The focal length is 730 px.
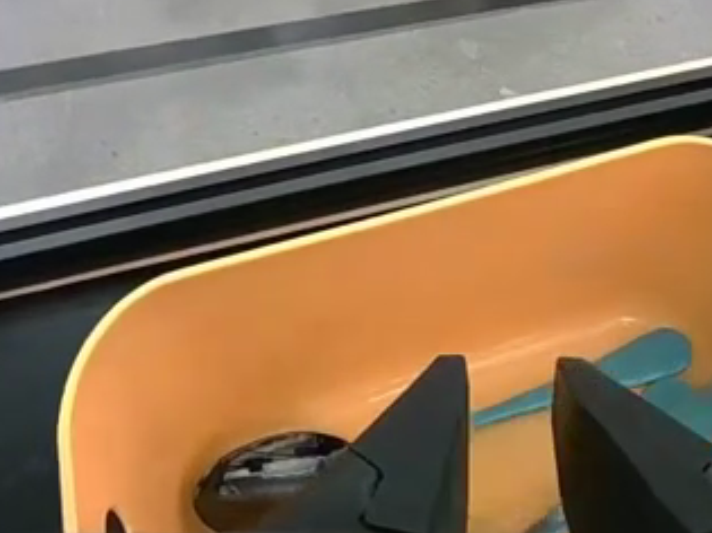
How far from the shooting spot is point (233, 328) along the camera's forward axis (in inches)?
8.27

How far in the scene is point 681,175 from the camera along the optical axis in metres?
0.210

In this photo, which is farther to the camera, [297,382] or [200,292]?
[297,382]

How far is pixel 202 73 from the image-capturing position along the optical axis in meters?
1.543

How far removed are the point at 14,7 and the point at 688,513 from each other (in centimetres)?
188.9

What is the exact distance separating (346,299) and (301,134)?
1.248 m

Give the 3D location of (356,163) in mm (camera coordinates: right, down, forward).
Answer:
(1, -41, 293)

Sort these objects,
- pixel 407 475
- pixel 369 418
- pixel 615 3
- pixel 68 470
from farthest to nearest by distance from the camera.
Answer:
pixel 615 3 > pixel 369 418 > pixel 68 470 > pixel 407 475

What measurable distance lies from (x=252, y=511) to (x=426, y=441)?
0.152 m

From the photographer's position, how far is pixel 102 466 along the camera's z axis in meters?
0.182

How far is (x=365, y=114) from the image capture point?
4.763 feet

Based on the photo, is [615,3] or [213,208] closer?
[213,208]

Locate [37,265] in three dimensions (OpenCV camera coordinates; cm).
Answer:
(-11.5, -0.1, 28.2)

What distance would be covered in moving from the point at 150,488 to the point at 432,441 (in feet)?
0.483

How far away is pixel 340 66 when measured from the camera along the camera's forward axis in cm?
152.9

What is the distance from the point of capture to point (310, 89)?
149.6 cm

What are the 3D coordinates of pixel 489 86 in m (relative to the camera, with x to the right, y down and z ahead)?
(0.274, -0.367, 1.470)

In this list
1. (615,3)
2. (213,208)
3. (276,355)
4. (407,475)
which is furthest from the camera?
(615,3)

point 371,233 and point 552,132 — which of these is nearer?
point 371,233

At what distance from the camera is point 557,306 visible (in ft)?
0.815

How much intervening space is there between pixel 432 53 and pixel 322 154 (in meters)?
1.315

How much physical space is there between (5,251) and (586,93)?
0.236 metres

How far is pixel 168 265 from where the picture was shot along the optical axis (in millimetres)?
286
